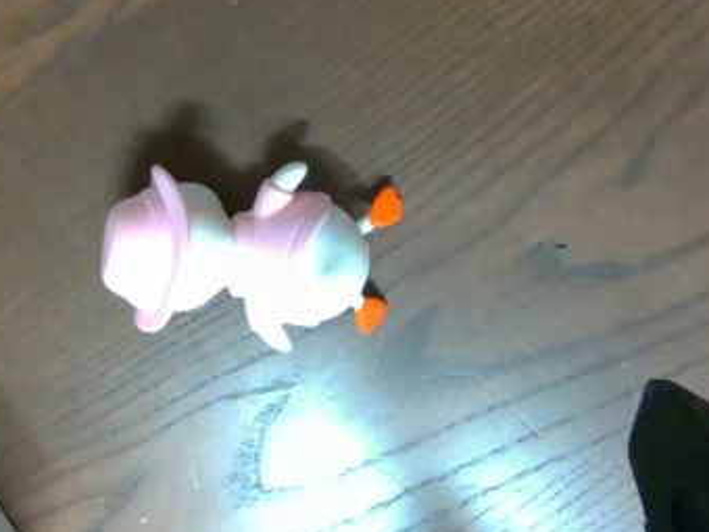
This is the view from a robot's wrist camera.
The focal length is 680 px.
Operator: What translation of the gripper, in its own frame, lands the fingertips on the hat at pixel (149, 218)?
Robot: 5.7 cm to the left, 4.8 cm down and 15.5 cm forward
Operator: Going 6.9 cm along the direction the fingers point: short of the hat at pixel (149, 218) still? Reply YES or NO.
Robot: YES
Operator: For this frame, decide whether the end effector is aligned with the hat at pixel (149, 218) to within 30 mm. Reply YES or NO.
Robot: NO
